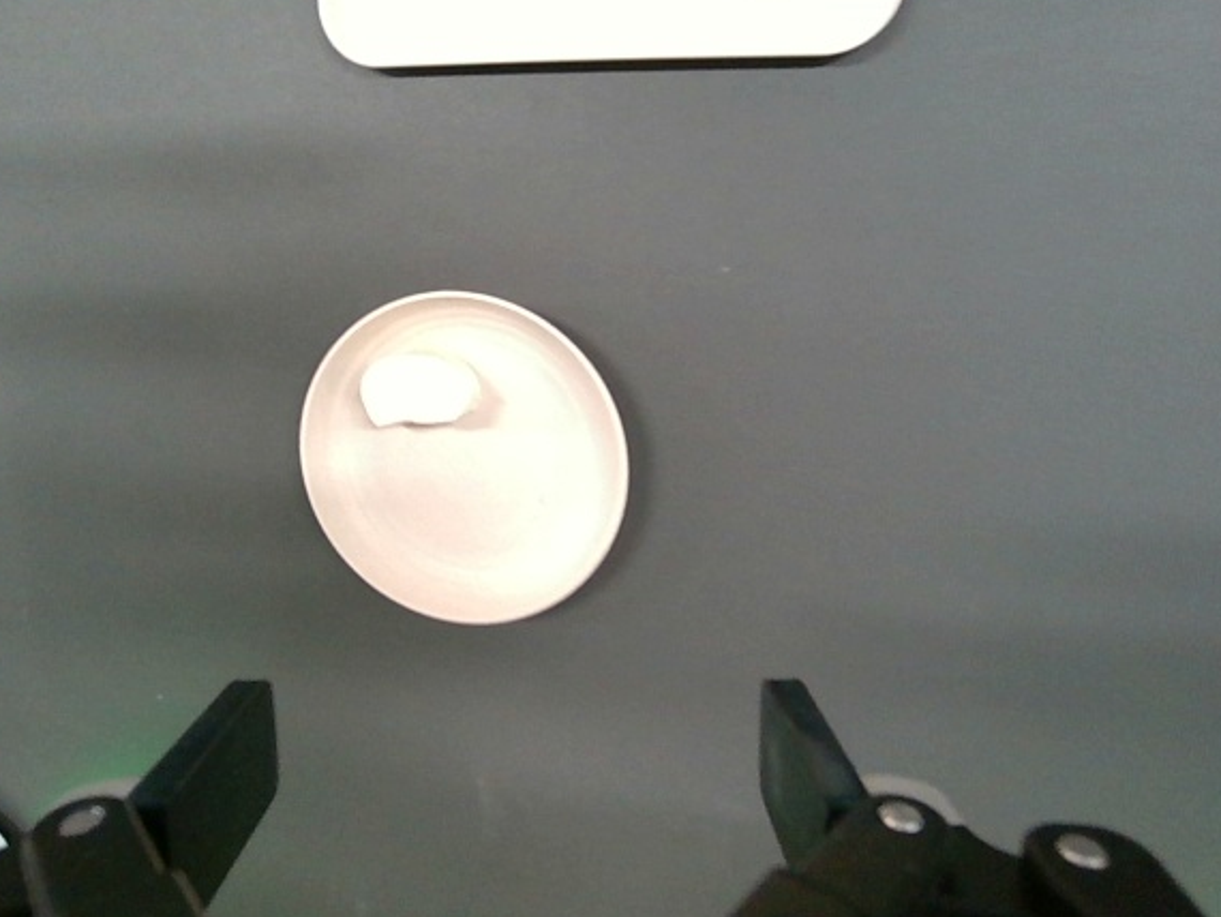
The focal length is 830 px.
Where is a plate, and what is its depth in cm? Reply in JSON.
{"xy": [476, 519], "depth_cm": 50.1}
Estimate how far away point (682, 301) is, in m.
0.459
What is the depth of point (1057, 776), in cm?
47.3
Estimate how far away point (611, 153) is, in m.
0.450
